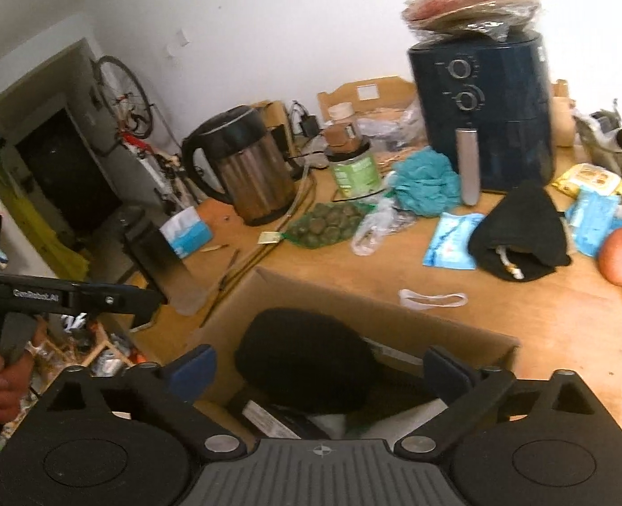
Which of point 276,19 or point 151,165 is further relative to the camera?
point 151,165

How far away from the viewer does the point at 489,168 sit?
49.0cm

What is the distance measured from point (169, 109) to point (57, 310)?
2.010m

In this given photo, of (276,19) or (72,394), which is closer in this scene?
(72,394)

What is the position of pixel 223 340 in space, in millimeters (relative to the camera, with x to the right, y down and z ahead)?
(-84, 82, 304)

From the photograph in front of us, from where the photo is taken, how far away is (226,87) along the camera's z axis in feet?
4.467

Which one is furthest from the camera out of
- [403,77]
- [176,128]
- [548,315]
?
[176,128]

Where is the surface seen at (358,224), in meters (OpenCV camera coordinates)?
(0.081, -0.049, 0.574)

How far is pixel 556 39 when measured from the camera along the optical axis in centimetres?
48.2

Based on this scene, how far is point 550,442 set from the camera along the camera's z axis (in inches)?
1.93

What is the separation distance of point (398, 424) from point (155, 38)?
6.522ft

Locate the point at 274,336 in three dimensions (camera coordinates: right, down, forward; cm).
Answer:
(-3.0, 6.9, 27.2)

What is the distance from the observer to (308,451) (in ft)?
0.181

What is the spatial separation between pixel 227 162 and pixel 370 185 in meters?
0.296

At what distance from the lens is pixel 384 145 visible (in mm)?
768

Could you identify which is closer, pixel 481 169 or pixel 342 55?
pixel 481 169

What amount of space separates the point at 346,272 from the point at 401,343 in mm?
284

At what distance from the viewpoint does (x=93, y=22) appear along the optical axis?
166.1cm

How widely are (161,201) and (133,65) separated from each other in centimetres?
109.6

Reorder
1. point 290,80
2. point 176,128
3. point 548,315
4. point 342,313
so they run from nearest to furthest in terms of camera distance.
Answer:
point 342,313
point 548,315
point 290,80
point 176,128

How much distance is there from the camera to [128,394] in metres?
0.077

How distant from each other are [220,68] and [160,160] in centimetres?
79.7

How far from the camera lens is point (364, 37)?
0.835 meters
